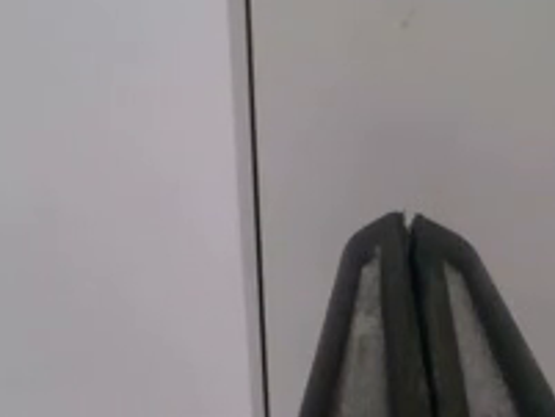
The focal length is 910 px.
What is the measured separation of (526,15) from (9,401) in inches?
31.93

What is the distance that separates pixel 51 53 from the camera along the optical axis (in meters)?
0.82

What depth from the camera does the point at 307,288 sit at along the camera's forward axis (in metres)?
0.60

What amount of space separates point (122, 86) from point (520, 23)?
434mm

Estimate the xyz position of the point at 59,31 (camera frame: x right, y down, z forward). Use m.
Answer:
(-0.186, -0.151, 0.813)

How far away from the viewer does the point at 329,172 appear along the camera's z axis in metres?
0.55

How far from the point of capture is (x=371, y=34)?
1.640 ft

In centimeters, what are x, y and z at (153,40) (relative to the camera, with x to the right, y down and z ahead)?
(-10.6, -14.5, 81.7)

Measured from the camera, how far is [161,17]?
0.81 meters

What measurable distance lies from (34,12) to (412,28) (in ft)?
1.37

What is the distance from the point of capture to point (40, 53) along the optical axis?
2.706ft

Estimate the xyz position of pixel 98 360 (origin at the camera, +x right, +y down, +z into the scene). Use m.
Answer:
(-0.203, 0.175, 1.046)

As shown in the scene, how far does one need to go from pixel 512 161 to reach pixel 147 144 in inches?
16.49

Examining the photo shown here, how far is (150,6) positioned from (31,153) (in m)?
0.19

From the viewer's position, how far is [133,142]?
87.6 cm

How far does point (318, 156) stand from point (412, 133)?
0.186ft

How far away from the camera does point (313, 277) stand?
595mm

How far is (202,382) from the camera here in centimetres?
106.8
